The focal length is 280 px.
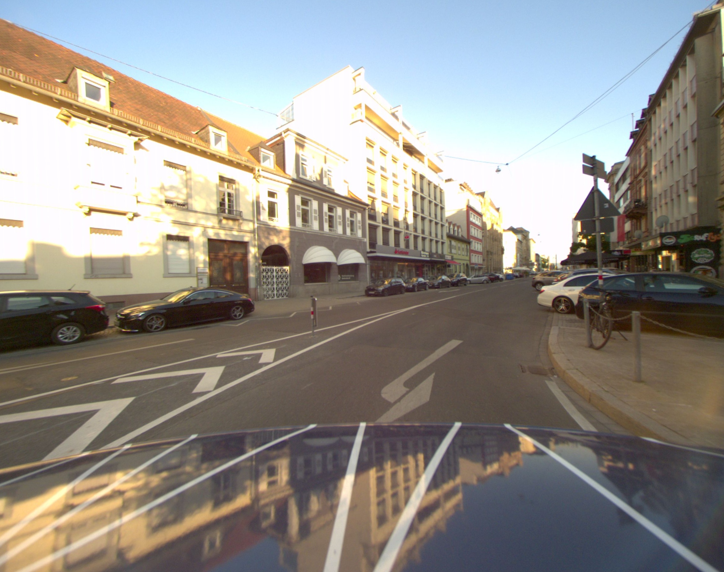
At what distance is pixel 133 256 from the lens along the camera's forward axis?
41.0ft

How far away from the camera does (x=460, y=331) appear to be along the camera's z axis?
321 inches

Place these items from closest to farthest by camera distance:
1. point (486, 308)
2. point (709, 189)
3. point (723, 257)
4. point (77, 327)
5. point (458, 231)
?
point (77, 327) < point (486, 308) < point (723, 257) < point (709, 189) < point (458, 231)

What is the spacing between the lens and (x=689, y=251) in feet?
55.2

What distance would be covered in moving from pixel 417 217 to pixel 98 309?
35.2 meters

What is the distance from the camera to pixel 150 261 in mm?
13046

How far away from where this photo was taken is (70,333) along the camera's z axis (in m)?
7.65

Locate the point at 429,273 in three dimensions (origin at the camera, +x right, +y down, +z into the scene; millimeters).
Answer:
(9984, -1770, 40900)

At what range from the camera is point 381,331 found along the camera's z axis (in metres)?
8.45

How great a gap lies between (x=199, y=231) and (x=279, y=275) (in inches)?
227

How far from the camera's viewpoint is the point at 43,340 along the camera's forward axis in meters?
7.29

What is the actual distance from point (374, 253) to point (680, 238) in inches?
841

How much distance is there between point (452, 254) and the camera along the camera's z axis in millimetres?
49288

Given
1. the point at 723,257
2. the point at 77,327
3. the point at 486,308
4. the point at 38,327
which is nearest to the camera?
the point at 38,327

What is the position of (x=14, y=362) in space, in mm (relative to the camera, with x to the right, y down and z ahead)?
(-8032, 1776, 6592)

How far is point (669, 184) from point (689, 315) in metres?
24.5

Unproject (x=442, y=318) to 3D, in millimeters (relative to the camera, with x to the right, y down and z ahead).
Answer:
(3069, 1215, 10641)

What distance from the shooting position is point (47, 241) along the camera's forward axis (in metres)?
10.4

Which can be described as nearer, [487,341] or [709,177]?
[487,341]

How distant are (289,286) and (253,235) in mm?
4432

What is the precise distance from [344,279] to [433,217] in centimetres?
2369

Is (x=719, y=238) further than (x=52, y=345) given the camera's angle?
Yes

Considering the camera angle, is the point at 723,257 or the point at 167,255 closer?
the point at 167,255
